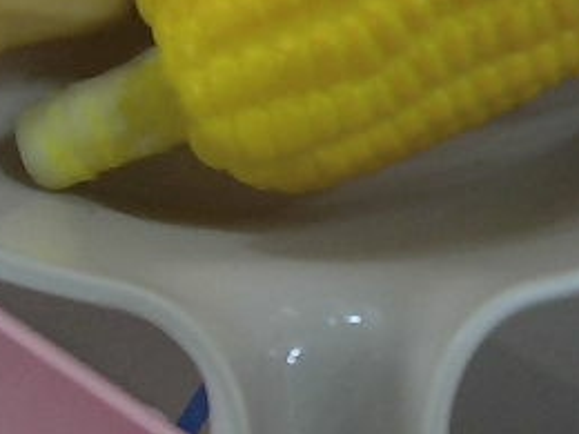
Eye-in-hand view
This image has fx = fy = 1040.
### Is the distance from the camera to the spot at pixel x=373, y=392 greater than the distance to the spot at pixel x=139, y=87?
no

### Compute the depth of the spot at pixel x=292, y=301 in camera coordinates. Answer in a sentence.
The depth of the spot at pixel x=292, y=301 is 5 in.

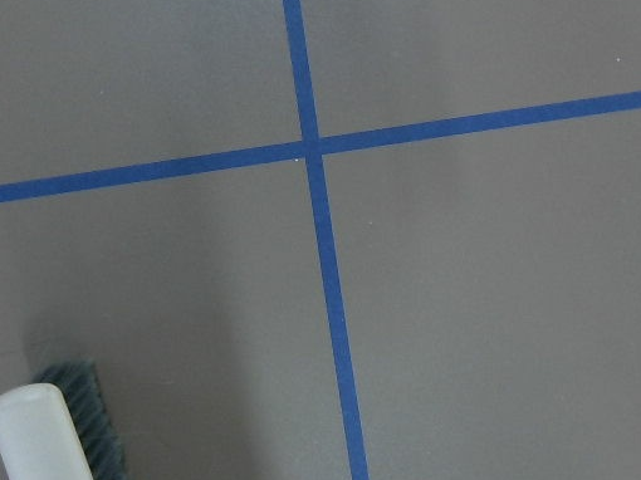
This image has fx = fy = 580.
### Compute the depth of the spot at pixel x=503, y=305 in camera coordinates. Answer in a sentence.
The depth of the spot at pixel x=503, y=305 is 13 in.

